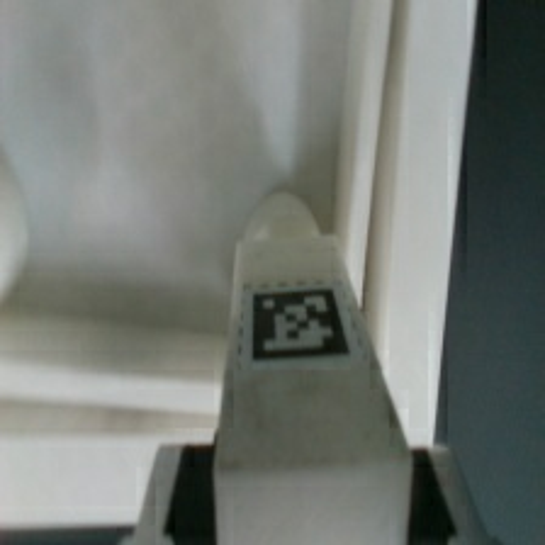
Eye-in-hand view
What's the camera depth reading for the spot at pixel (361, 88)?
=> 12.4 cm
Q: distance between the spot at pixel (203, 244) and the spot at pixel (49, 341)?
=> 5.9 cm
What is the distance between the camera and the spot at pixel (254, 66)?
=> 14.4 cm
